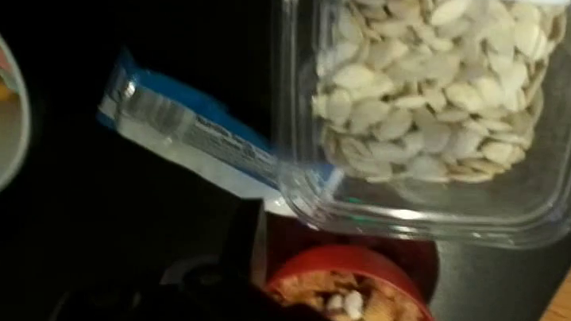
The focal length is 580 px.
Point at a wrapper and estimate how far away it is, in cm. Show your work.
Position in the image: (191, 129)
Endpoints: (183, 166), (218, 102)
Apparent size = √((218 - 183)² + (166 - 102)²) = 73 px
True size ≈ 4.2 cm
Depth = focal length × true size / apparent size = 580 × 4.2 / 73 = 33.4 cm
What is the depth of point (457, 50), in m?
0.26
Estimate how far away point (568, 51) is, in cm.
26.6
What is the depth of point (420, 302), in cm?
32.0
